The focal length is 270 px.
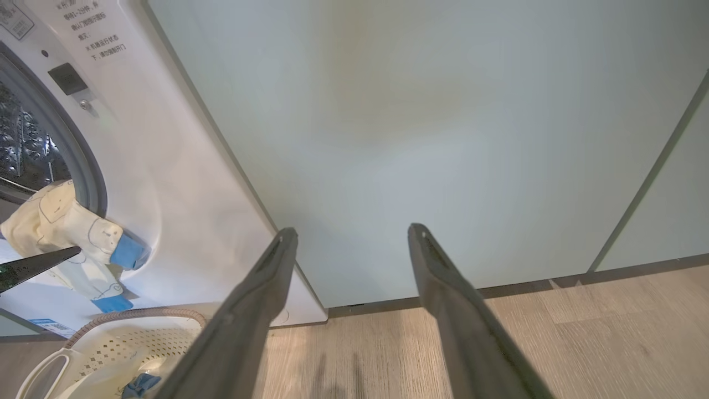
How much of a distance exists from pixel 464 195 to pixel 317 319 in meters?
0.352

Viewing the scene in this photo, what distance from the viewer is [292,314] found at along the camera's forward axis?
1.555ft

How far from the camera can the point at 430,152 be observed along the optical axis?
25.3 centimetres

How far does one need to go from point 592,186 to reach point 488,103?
0.583 ft

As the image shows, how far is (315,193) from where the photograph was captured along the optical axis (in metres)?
0.283

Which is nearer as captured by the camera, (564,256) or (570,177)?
(570,177)

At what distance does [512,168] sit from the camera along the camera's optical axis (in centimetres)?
26.9

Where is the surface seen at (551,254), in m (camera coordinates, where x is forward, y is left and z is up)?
(0.373, -0.276, -0.076)

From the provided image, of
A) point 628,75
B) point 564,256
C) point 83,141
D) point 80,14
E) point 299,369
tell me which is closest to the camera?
point 80,14

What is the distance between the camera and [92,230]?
32.3 cm

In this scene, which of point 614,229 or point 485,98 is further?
point 614,229

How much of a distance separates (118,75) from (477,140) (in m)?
0.299

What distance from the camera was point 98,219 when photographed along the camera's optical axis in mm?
320

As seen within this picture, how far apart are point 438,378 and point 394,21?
0.484 metres

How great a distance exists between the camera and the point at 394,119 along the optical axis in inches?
9.01

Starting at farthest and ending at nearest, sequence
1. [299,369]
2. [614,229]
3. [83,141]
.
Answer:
[299,369], [614,229], [83,141]

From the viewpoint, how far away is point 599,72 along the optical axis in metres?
0.207

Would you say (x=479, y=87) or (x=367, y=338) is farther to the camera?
(x=367, y=338)

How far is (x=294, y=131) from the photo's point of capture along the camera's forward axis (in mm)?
234

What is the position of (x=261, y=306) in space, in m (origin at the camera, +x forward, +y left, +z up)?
(0.075, 0.026, -0.030)

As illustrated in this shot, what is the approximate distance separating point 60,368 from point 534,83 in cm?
77.2

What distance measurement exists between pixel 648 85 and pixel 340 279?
388 mm

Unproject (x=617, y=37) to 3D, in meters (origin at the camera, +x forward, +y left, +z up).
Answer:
(0.189, -0.196, 0.122)
